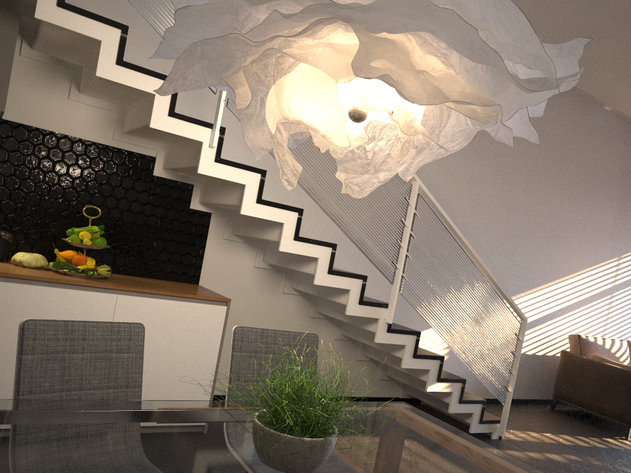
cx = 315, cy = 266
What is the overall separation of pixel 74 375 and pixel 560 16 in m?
4.28

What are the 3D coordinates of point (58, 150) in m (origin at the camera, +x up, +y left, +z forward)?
(0.72, 1.60, 3.39)

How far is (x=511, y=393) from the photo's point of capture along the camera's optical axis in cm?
457

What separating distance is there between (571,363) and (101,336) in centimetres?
551

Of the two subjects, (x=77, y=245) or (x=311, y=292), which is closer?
(x=77, y=245)

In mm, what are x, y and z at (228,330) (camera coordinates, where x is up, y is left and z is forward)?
(-489, 667, 4173)

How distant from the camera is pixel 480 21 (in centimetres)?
114

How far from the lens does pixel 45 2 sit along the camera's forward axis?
2.49m

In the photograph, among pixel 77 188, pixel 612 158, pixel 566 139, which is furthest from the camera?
pixel 612 158

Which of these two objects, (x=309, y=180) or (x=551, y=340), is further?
(x=551, y=340)

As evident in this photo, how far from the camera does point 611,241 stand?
6.79m

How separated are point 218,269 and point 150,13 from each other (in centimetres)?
188

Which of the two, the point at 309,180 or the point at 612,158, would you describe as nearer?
the point at 309,180

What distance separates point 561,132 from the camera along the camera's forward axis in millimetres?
5988

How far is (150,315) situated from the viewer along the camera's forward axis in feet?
10.6

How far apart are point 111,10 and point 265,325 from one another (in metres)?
2.44

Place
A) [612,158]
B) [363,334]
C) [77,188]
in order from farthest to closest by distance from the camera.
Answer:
[612,158] → [363,334] → [77,188]

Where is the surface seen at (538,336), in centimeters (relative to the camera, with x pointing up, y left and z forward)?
(-80, -255, 624)

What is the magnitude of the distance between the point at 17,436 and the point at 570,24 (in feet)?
15.3

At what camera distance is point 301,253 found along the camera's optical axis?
3.38 metres

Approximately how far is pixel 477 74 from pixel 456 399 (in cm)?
344

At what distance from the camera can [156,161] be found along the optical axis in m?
3.70

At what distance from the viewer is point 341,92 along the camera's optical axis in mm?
1505
